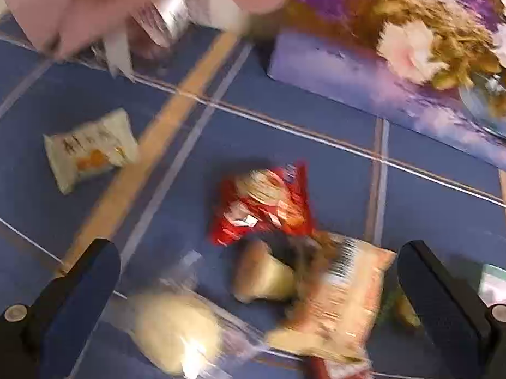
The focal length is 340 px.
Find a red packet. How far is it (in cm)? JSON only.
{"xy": [262, 200], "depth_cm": 24.3}
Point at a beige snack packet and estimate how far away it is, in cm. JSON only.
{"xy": [332, 317], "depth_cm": 18.0}
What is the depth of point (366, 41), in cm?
35.3
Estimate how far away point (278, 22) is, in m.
0.45
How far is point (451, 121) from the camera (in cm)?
37.4
